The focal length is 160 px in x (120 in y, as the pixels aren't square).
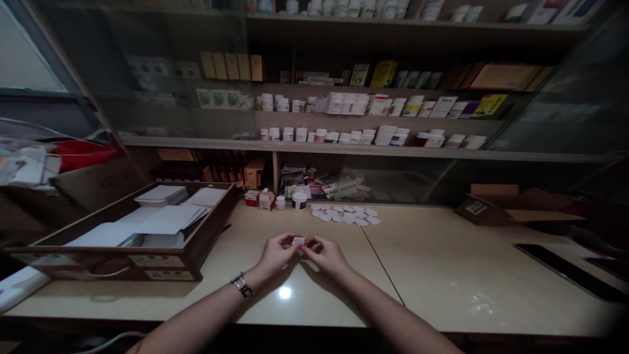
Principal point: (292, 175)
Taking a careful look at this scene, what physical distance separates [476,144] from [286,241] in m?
0.722

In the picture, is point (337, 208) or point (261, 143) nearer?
point (261, 143)

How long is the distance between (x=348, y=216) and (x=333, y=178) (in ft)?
0.799

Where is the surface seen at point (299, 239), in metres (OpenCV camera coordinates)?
(0.017, 0.207, 0.378)

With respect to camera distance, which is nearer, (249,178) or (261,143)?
(261,143)

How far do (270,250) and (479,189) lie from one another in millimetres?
796

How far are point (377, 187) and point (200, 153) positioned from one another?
33.34 inches

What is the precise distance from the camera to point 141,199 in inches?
19.53

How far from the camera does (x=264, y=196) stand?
54.5cm

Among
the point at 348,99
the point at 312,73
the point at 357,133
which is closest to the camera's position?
the point at 348,99

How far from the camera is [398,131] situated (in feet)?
1.620

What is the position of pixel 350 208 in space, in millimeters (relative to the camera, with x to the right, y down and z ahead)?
(227, 172, 609)

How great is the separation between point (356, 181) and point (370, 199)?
0.388 ft

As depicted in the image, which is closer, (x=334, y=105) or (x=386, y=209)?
(x=334, y=105)

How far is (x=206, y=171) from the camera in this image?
64.8 centimetres

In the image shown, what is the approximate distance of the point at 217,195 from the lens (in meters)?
0.571

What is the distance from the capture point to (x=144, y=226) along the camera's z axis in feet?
1.314

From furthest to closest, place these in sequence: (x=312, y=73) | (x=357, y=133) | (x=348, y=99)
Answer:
1. (x=312, y=73)
2. (x=357, y=133)
3. (x=348, y=99)

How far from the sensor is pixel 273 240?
1.164 ft

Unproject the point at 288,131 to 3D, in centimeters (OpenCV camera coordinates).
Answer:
(-1.4, -19.2, 50.6)

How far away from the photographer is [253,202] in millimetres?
590

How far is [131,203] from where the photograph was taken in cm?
47.9

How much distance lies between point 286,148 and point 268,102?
20.7 centimetres
